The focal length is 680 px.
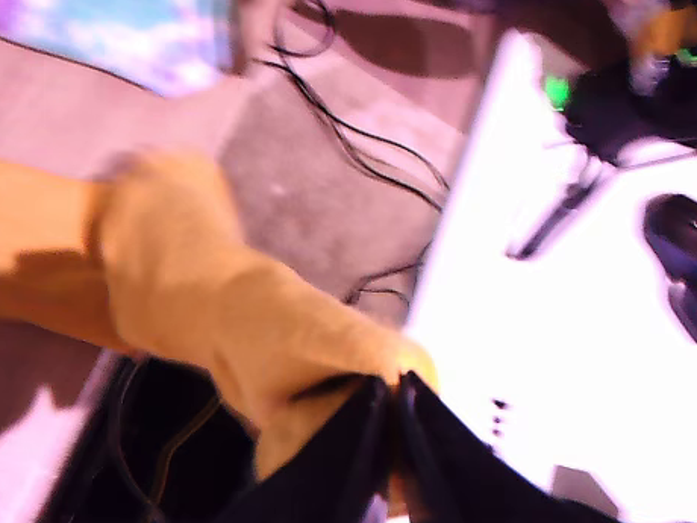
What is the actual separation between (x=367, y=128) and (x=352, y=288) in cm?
10.0

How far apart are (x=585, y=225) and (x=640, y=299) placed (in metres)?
0.07

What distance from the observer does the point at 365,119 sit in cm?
41.3

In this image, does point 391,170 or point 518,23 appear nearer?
point 391,170

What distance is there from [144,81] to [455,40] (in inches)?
8.45

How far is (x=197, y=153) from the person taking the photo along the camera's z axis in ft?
1.17

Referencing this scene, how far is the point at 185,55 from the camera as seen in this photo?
14.26 inches

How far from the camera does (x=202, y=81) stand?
14.38 inches

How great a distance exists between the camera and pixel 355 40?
42.0cm

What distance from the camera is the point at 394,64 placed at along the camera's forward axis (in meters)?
0.43

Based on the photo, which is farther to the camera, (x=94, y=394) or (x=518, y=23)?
(x=518, y=23)

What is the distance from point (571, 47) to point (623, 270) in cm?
17.2

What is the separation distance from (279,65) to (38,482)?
24.2 centimetres

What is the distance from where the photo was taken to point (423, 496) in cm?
10.1

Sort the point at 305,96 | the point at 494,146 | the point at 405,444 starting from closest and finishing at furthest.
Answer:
the point at 405,444
the point at 305,96
the point at 494,146

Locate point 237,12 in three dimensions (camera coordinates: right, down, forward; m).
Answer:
(-0.062, -0.139, 0.382)

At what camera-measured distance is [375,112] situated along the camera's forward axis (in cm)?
41.7

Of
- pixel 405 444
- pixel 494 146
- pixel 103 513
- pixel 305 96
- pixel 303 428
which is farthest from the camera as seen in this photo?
pixel 494 146

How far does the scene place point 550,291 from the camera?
0.46 metres

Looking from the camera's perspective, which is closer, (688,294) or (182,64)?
(182,64)

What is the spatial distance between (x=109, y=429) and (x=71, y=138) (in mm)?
137

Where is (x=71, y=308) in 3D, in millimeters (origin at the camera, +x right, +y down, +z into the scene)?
(-122, 21, 308)

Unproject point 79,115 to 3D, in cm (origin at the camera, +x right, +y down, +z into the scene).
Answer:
(-12.9, -7.0, 33.3)
